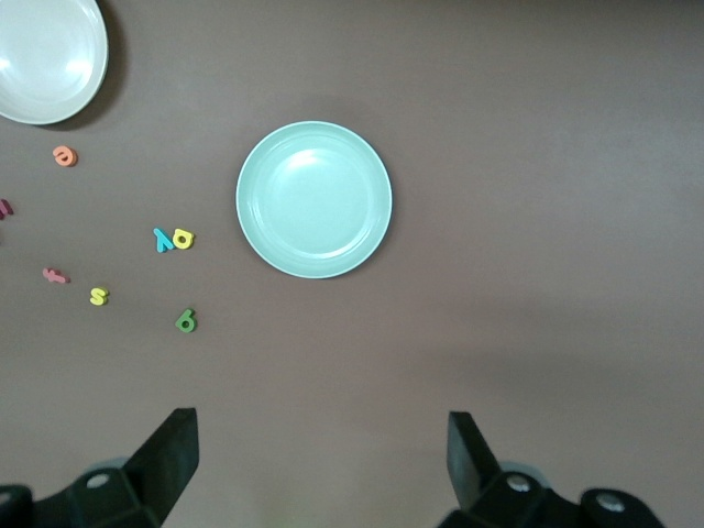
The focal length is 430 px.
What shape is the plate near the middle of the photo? Round
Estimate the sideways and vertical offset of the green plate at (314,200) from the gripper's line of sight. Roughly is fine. Move 4 centimeters left and 10 centimeters up.
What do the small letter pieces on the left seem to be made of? Plastic or foam
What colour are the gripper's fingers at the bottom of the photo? The gripper's fingers are black.
